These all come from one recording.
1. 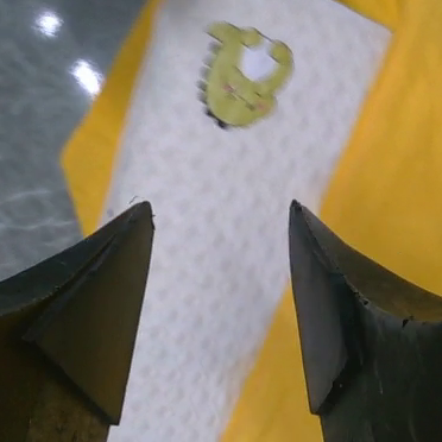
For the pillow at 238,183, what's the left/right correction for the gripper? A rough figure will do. Right: 6mm
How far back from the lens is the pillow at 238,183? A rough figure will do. 280mm
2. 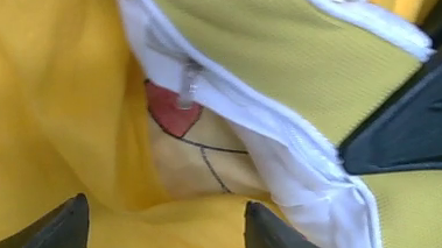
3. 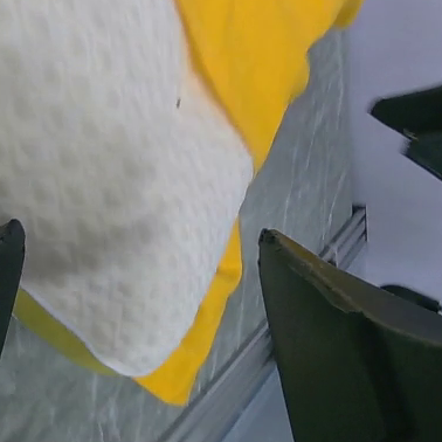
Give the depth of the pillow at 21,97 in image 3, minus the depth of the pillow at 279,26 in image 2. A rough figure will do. 28mm
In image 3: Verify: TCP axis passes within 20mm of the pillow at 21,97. No
